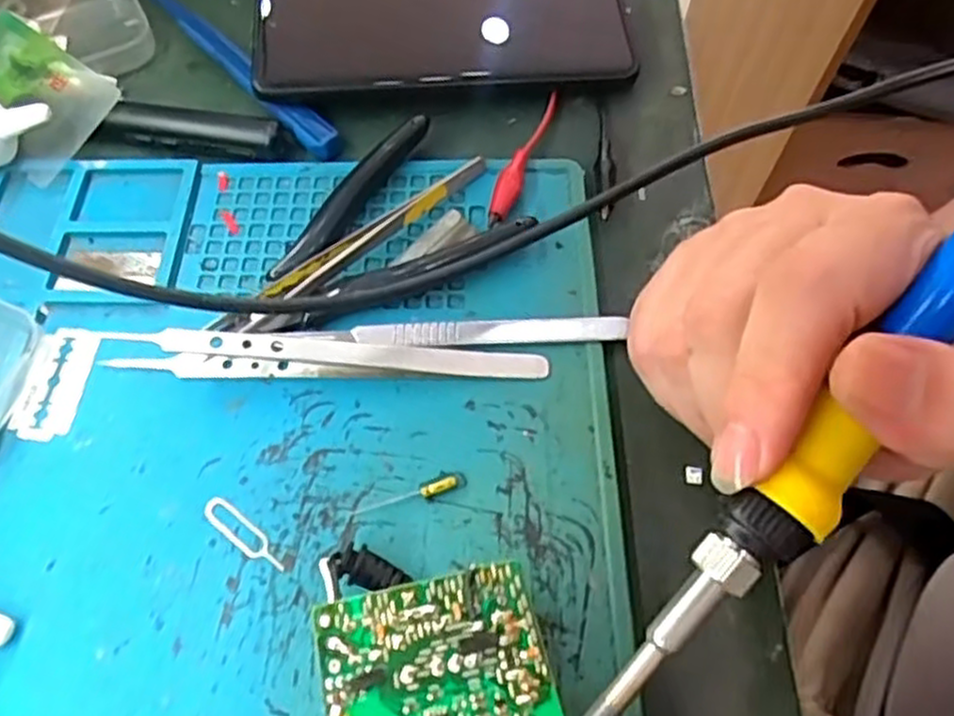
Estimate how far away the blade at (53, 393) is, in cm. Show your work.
Edges: (80, 328), (30, 441)
Physical span: about 4.4 cm
Span in the image = sqrt((80 - 30)^2 + (441 - 328)^2) = 124 px
Focal length: about 750 px
Distance = focal length * physical span / span in the image = 750 * 4.4 / 124 = 26.6 cm
